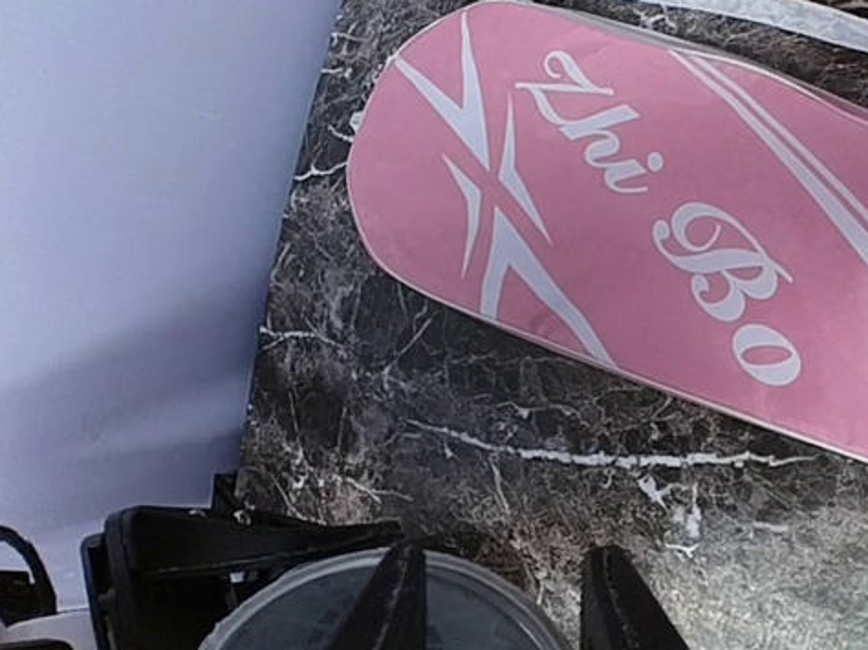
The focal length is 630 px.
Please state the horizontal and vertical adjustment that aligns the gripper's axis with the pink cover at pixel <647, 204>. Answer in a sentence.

To line the gripper up with the pink cover at pixel <647, 204> in its own frame, it should move 7.7 cm to the right and 3.1 cm down.

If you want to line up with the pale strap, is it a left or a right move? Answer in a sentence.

Aligning the TCP with the pale strap requires a shift to the right.

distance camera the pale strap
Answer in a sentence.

The depth of the pale strap is 30.7 cm.

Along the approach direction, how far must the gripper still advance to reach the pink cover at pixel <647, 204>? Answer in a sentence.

The forward distance from the fingertips along the gripper's axis to the pink cover at pixel <647, 204> is 25.0 cm.

